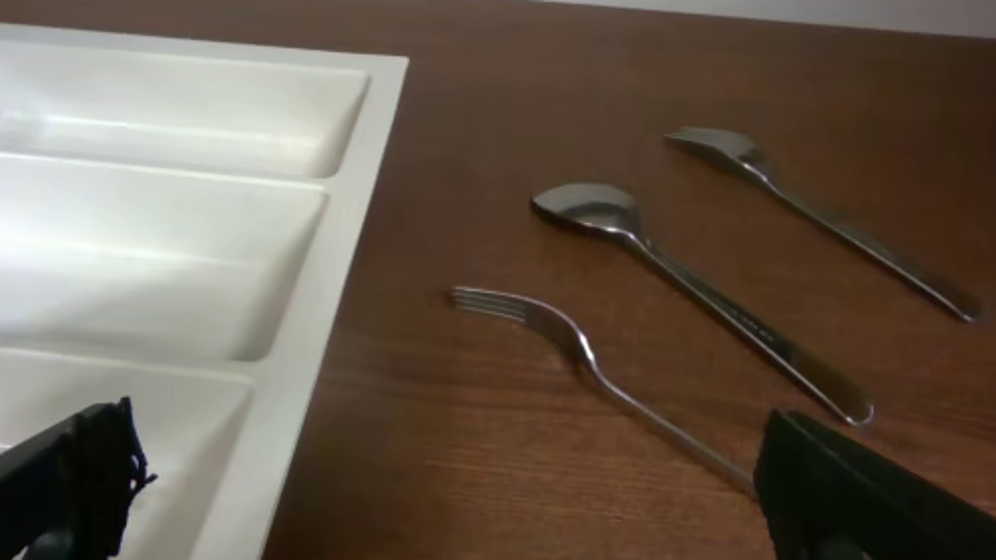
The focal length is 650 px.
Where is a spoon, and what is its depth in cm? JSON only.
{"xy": [593, 209], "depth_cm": 35.1}
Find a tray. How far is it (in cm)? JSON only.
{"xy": [89, 195], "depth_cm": 30.9}
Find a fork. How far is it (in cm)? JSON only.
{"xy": [721, 145], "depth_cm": 40.3}
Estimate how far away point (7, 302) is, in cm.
29.9
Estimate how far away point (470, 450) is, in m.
0.254
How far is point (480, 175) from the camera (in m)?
0.388
